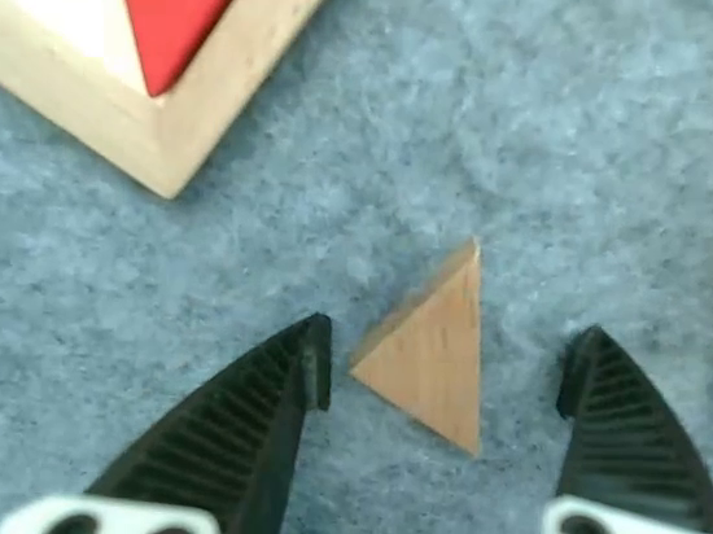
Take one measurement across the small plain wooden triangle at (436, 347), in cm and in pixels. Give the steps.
True span: about 2.4 cm
Edge pixels: (357, 347), (480, 347)
Apparent span = 480 - 357 = 123 px
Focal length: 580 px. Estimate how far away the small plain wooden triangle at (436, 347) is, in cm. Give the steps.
Depth = focal length * true span / apparent span = 580 * 2.4 / 123 = 11.3 cm
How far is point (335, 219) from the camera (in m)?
0.106
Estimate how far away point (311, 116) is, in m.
0.099
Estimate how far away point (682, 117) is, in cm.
9.8
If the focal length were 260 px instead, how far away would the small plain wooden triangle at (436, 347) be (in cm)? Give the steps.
Depth = focal length * true span / apparent span = 260 * 2.4 / 123 = 5.1 cm
